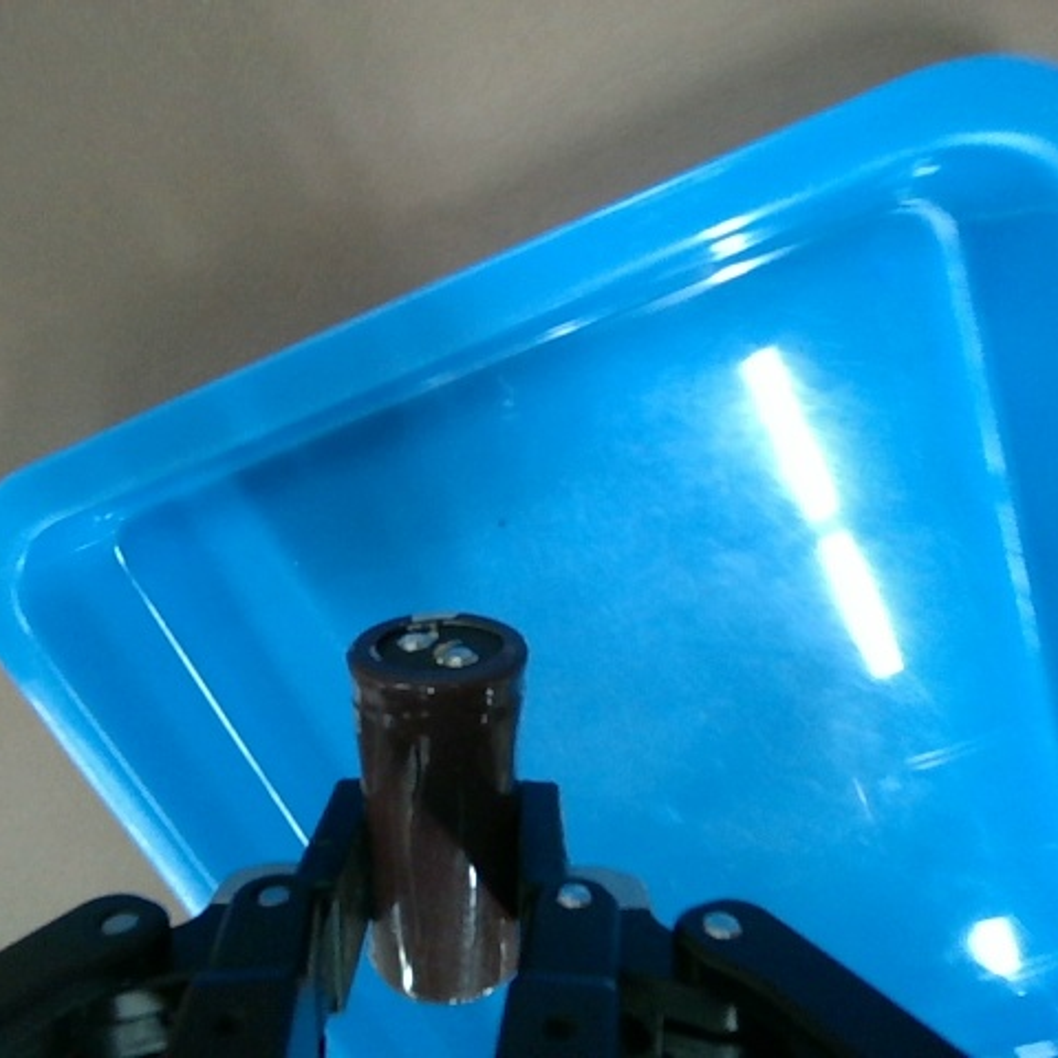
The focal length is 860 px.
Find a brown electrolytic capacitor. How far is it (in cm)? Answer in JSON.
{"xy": [435, 677], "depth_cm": 12.8}
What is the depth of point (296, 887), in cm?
12.0
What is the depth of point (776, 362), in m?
0.19
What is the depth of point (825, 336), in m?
0.19
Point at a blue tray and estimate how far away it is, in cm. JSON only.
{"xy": [796, 441], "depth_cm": 20.0}
